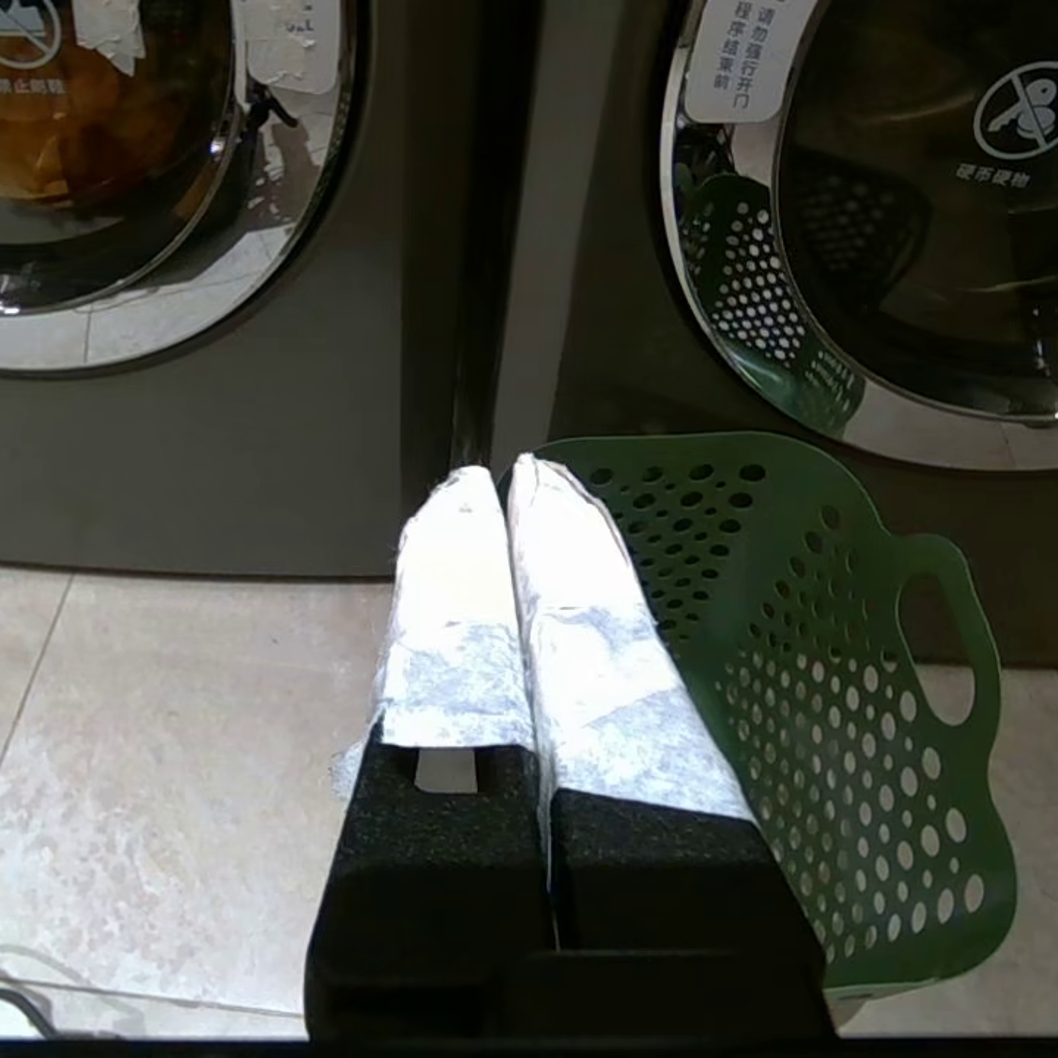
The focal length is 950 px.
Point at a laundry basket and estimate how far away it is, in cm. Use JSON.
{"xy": [778, 570], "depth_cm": 79.0}
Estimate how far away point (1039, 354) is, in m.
0.646
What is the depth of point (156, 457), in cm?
85.8
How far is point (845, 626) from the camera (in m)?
0.704
